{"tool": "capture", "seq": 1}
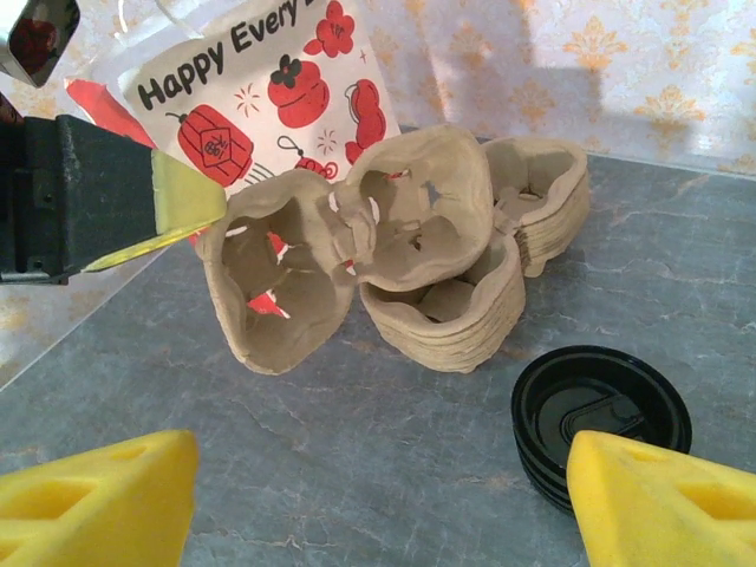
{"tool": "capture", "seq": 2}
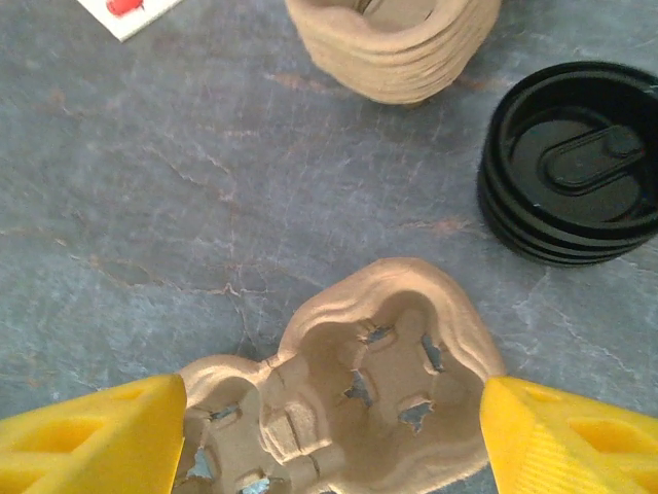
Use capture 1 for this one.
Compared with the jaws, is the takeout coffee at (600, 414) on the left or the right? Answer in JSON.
{"result": "right"}
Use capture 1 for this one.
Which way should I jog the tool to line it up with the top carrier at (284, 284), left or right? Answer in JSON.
{"result": "left"}
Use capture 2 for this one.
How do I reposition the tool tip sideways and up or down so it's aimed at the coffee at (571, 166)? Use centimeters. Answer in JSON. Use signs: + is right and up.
{"right_cm": 11.2, "up_cm": 2.3}
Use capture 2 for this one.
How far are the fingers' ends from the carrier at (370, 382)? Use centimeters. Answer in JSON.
{"result_cm": 15.3}
